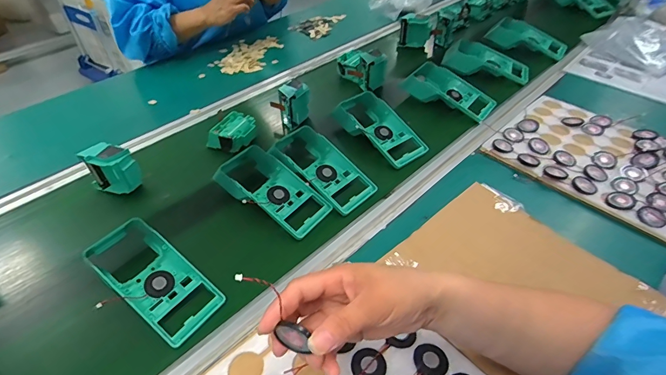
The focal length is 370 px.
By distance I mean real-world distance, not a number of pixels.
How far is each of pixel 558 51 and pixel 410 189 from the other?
687mm

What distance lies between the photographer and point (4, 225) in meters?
0.56

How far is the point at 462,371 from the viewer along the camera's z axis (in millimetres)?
365

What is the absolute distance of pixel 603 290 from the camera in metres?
0.50

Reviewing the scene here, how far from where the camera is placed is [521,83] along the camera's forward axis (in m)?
0.90

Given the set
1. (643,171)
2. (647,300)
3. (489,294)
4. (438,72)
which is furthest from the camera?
(438,72)

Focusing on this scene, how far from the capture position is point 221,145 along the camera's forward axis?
2.255 feet

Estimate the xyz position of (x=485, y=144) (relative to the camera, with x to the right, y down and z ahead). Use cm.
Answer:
(27.5, -7.7, 68.5)

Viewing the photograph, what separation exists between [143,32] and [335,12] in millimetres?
674

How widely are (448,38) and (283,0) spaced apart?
0.55 m

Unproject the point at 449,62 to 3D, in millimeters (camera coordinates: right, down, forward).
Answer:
(279, -298, 914)

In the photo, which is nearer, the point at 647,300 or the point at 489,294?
the point at 489,294

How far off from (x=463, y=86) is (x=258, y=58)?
53.0cm

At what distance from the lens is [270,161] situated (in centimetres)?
61.5

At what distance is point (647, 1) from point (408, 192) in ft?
3.55

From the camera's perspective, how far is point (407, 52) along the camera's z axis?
107.7 cm

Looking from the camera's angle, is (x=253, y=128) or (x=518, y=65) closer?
(x=253, y=128)

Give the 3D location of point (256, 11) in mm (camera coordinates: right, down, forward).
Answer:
(-240, -543, 1164)

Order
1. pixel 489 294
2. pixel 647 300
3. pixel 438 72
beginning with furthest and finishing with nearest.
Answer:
pixel 438 72
pixel 647 300
pixel 489 294

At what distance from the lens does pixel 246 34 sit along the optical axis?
1.13 meters

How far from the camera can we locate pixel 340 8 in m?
1.34

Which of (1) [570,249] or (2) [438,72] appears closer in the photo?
(1) [570,249]

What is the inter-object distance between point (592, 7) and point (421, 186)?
3.633 ft
